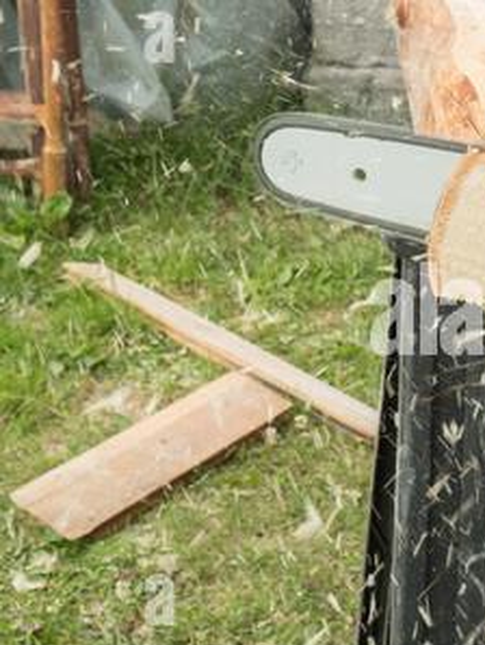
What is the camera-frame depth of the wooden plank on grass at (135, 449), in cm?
247.8
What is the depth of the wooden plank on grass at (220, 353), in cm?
271.1
